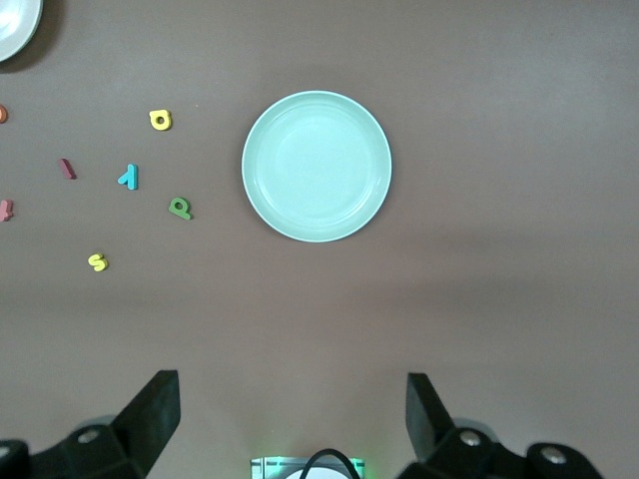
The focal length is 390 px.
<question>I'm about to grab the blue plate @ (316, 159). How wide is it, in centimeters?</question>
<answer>19.8 cm</answer>
